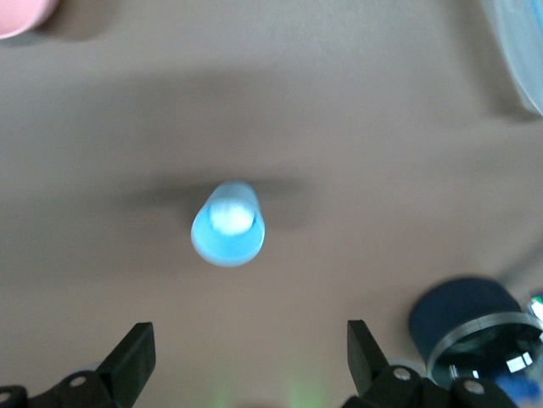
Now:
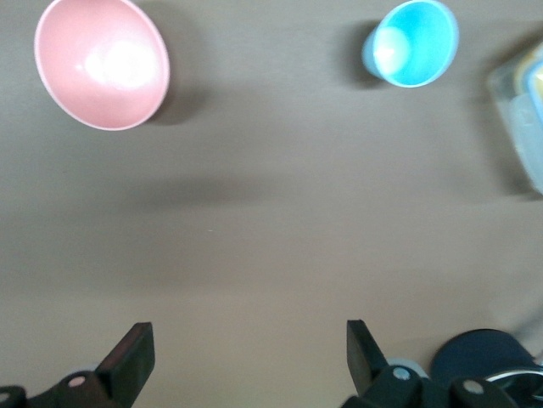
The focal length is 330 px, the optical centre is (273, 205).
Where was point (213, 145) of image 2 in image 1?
[137, 67]
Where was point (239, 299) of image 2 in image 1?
[192, 253]
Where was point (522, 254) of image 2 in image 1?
[510, 188]
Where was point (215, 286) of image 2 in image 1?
[163, 238]
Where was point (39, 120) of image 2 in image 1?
out of view
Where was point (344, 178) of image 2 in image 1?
[298, 103]
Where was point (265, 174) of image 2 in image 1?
[204, 101]
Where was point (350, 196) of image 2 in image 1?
[308, 125]
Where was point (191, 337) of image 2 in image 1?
[144, 298]
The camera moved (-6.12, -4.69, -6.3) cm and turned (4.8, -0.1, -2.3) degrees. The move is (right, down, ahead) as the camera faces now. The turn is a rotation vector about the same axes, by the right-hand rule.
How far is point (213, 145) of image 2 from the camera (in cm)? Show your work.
Same point in image 1: (137, 67)
Lens distortion: small
Corrected for the turn = (137, 67) rotated by (-4.8, 0.1, 2.3) degrees = (147, 93)
Disparity in x = 147 - 213 = -66 px
Pixels from centre = 147 - 273 = -126 px
Depth = (focal length × move right - pixels from centre × move ahead) / disparity = (330 × (-6.12) - (-126) × (-6.3)) / (-66) = (-2019.6 - 793.8) / (-66) = -2813.4 / (-66) = 42.6 cm
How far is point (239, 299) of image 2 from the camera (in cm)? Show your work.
Same point in image 1: (192, 253)
Lens distortion: small
Corrected for the turn = (192, 253) rotated by (-4.8, 0.1, 2.3) degrees = (189, 278)
Disparity in x = 189 - 239 = -50 px
Pixels from centre = 189 - 273 = -84 px
Depth = (focal length × move right - pixels from centre × move ahead) / disparity = (330 × (-6.12) - (-84) × (-6.3)) / (-50) = (-2019.6 - 529.2) / (-50) = -2548.8 / (-50) = 51.0 cm
